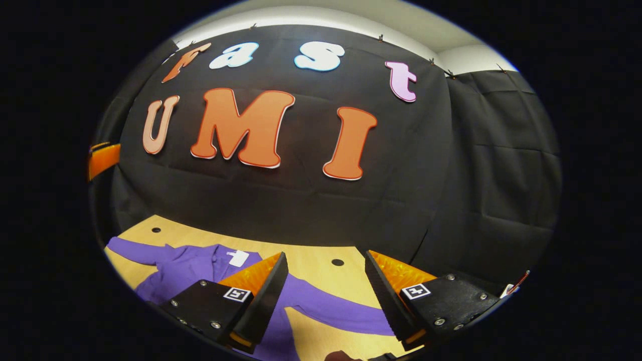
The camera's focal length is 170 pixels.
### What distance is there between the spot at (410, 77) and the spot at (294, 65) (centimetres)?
Roughly 50.2 cm

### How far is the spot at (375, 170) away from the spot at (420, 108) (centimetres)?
Roughly 39.9 cm

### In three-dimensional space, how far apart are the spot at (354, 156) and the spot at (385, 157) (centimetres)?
Roughly 13.5 cm

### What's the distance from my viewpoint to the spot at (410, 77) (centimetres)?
Roughly 48.6 cm

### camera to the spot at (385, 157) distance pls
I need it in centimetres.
Roughly 59.2 cm

